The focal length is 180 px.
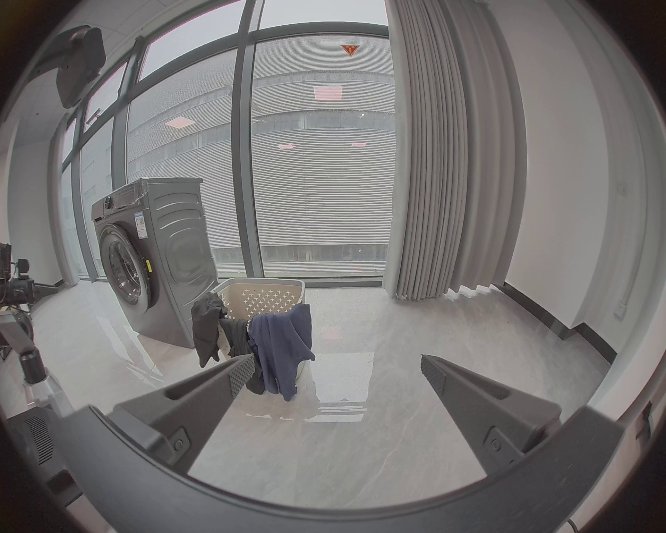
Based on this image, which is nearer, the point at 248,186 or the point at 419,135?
the point at 419,135

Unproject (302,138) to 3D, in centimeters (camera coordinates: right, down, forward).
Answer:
(-21.0, -86.7, 106.2)

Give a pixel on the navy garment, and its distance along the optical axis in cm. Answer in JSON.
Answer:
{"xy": [280, 347], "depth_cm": 51.6}

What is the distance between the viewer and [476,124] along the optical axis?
2.503 feet

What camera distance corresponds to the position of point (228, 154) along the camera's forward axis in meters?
1.06

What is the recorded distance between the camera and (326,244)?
135.7cm

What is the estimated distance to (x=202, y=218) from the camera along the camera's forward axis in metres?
0.84

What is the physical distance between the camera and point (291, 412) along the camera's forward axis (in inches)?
20.64

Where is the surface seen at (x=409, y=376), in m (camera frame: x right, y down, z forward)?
(0.317, 0.462, 0.650)

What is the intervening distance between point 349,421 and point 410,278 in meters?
0.89

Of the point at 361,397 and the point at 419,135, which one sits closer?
the point at 361,397

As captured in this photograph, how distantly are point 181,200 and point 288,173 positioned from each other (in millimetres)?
714

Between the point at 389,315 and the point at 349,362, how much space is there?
0.43 metres

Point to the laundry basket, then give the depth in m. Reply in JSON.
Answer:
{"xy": [267, 294], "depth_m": 0.772}

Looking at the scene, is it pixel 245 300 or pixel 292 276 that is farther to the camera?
pixel 292 276

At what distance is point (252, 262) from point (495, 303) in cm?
185.8

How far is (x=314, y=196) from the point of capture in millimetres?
1221

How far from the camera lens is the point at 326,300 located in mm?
1222

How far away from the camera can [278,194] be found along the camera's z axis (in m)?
1.21
